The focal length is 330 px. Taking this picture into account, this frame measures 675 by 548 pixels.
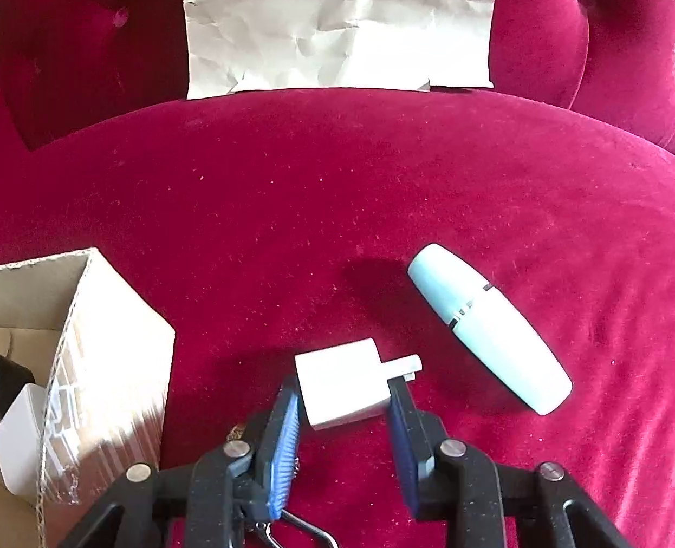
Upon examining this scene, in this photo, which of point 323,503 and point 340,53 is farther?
point 340,53

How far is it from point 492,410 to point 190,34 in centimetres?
40.6

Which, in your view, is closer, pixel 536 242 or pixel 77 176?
pixel 536 242

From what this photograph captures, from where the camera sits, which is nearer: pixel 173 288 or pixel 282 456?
pixel 282 456

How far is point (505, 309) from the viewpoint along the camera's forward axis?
125 mm

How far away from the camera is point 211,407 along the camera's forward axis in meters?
0.132

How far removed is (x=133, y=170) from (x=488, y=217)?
0.876ft

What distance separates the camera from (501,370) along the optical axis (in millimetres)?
122

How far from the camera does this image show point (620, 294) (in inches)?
5.76

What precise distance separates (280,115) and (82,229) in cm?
18.1

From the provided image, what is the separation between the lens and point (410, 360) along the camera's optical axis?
0.121m

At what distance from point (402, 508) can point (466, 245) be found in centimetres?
13.2

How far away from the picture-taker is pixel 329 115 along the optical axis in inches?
9.64

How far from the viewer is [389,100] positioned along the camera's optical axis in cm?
25.5

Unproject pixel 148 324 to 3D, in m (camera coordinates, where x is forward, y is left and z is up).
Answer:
(0.127, 0.082, -0.020)

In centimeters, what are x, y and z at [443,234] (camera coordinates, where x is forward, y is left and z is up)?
(17.2, -5.7, 2.2)

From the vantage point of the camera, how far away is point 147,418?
11.5 centimetres
